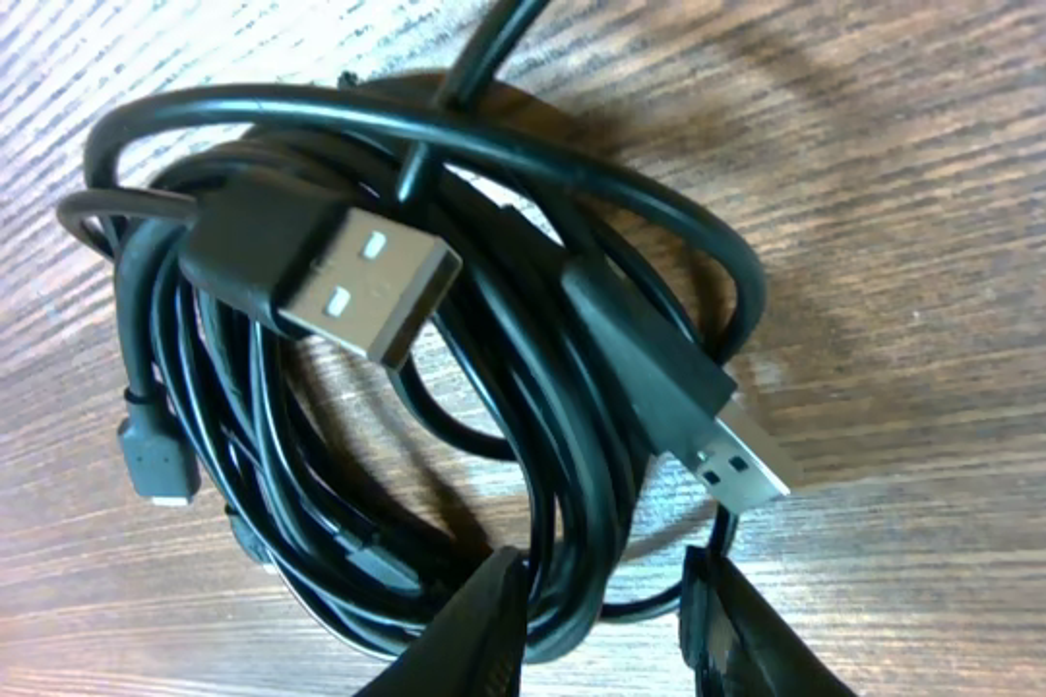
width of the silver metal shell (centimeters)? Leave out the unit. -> 1.3
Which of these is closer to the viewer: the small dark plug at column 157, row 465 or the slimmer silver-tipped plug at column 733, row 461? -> slimmer silver-tipped plug
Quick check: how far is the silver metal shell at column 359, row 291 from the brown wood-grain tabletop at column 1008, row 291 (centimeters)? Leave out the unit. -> 7.5
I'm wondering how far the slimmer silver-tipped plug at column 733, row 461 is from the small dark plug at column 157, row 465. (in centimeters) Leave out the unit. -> 12.2
